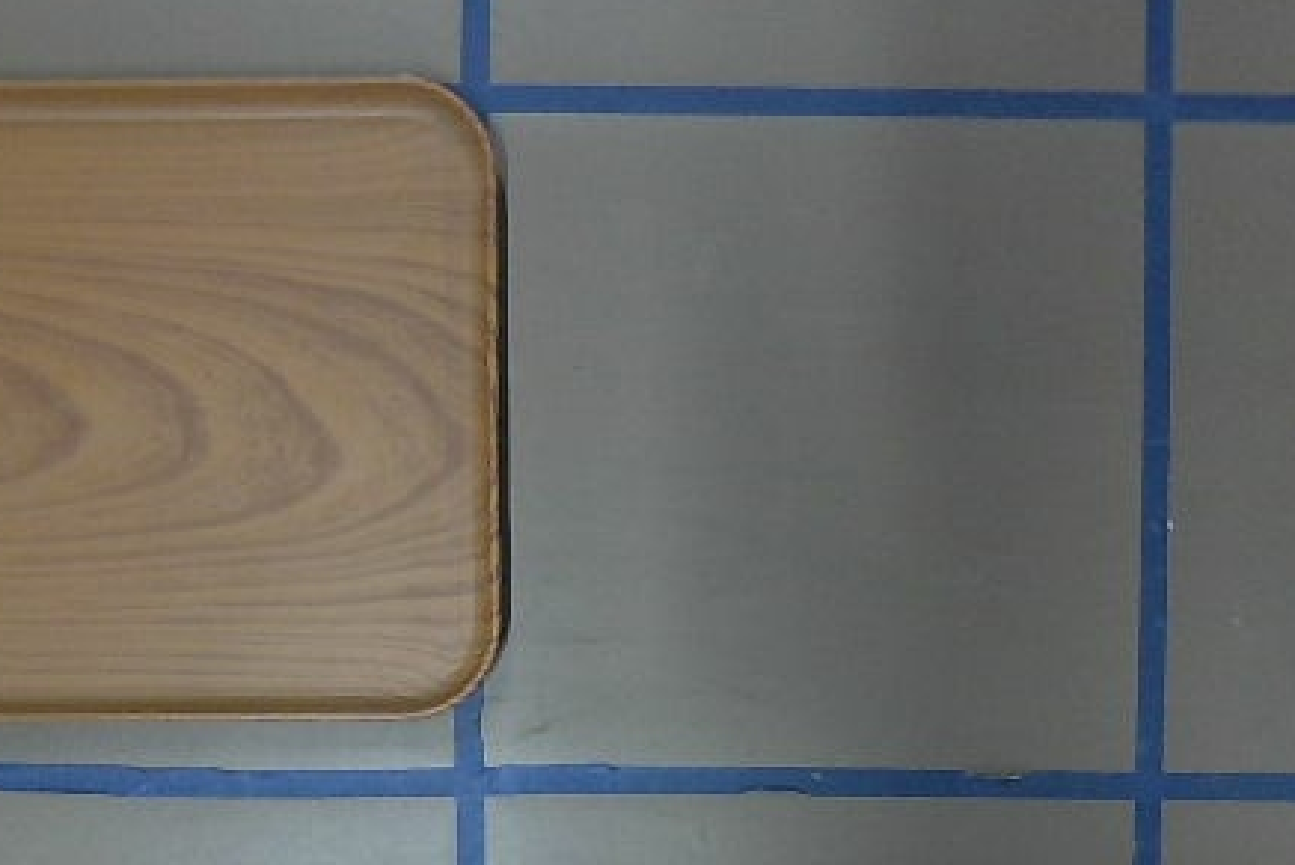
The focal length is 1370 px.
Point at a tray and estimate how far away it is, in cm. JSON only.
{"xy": [81, 390], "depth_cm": 48.8}
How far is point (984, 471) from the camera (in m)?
0.491
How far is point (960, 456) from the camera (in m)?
0.491
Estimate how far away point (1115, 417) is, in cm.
49.1
